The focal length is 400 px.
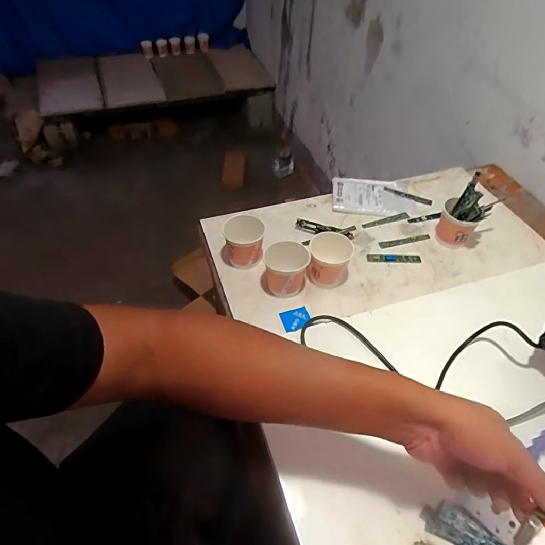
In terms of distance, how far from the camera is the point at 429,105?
110.0 cm

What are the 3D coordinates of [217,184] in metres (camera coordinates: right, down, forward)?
(-0.233, -0.369, 1.679)

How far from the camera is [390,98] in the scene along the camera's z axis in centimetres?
127.3

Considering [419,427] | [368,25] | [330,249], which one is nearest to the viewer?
[419,427]

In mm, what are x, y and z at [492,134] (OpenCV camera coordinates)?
(500, -313, 908)

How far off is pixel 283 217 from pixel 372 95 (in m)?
0.804

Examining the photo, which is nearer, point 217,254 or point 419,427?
point 419,427

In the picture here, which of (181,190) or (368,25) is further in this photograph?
(181,190)

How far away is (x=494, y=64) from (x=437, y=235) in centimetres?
48.1

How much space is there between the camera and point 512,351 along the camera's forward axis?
567 mm

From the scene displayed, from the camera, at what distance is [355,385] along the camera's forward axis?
0.356m

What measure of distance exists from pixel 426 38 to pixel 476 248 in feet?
2.313

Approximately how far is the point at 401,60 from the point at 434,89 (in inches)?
7.54

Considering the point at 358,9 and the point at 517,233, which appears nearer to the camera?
the point at 517,233

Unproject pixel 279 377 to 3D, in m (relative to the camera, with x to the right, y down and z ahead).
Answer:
(0.006, 0.095, 0.361)

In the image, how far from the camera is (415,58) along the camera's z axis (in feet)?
3.759

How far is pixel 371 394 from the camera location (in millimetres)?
351

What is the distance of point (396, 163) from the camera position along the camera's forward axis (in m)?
1.172

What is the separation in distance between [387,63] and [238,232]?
3.087ft

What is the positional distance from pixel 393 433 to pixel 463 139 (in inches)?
33.91

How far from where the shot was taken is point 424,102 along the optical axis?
1.119m

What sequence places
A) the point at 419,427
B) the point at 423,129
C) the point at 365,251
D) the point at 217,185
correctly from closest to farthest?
the point at 419,427 → the point at 365,251 → the point at 423,129 → the point at 217,185

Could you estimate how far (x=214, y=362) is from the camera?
35.7cm
